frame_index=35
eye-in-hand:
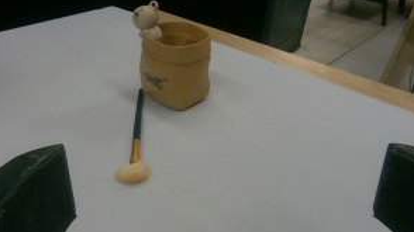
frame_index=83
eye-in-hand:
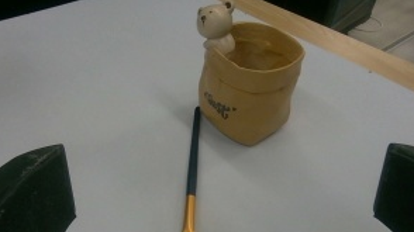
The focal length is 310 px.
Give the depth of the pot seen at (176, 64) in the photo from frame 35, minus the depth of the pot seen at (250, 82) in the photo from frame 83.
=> 9.7 centimetres
